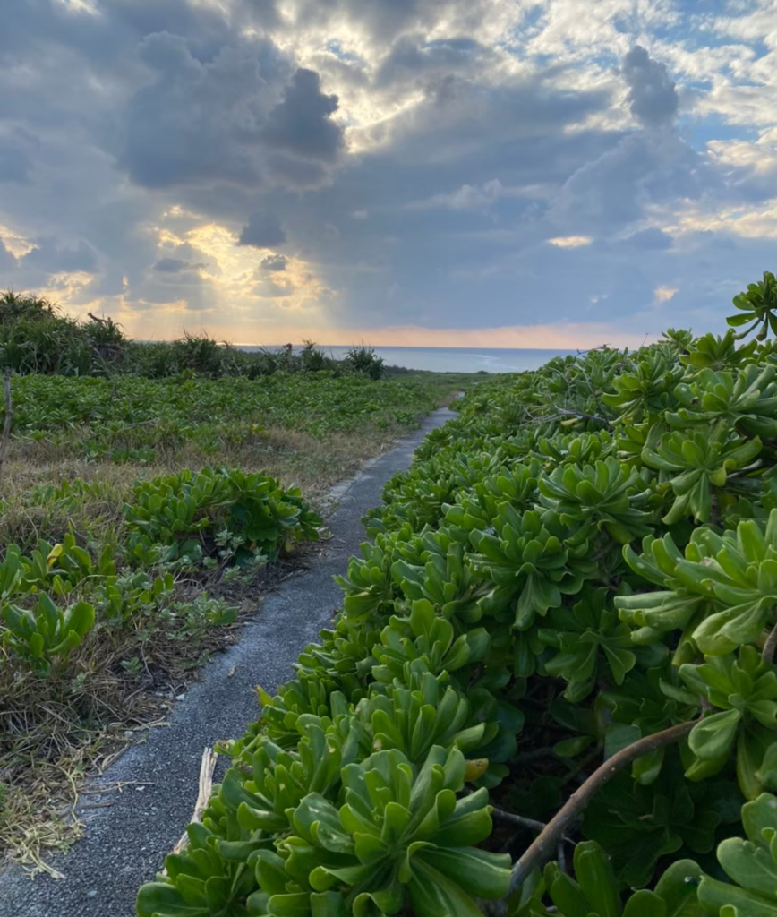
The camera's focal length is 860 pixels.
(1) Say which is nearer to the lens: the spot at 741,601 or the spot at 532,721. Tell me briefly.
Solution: The spot at 741,601, I think.
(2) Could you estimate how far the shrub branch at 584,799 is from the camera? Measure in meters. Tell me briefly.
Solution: Roughly 1.1 metres.
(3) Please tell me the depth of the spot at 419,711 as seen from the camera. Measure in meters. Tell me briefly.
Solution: Estimated at 1.3 metres.
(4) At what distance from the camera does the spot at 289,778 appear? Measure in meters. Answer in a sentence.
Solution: Its depth is about 1.2 metres.
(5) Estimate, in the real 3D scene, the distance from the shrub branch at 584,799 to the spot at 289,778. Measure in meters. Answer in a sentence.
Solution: It's about 0.4 metres.
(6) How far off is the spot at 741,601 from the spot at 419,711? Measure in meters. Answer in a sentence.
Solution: I'd say 0.5 metres.
